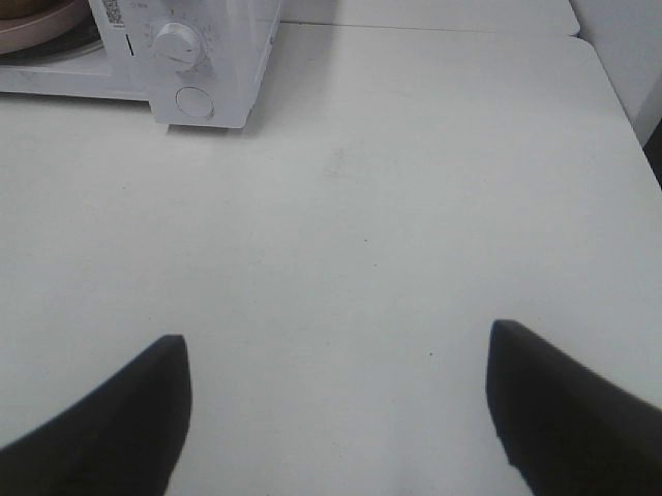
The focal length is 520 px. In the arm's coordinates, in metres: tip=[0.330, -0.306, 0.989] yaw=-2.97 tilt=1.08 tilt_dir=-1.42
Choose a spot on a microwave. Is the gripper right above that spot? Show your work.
Microwave: at (207, 53)
Going straight down, the gripper lands: below the picture
Error right in the picture ≈ -0.102 m
Error up in the picture ≈ 0.368 m
Picture right, in the arm's axes = (cos(yaw), sin(yaw)) = (cos(-2.97), sin(-2.97)) = (-0.985, -0.171)
Picture up, in the arm's axes = (-sin(yaw), cos(yaw)) = (0.171, -0.985)
Move = error right × picture right + error up × picture up = -0.102 × (-0.985, -0.171) + 0.368 × (0.171, -0.985) = (0.163, -0.345) m
Target = tip + move = (0.330, -0.306) + (0.163, -0.345) = (0.493, -0.651) m
Distance to move = √(0.163² + (-0.345)²) = 0.382 m
Lined up (within 0.02 m)? 0.382 ≥ 0.02, so no
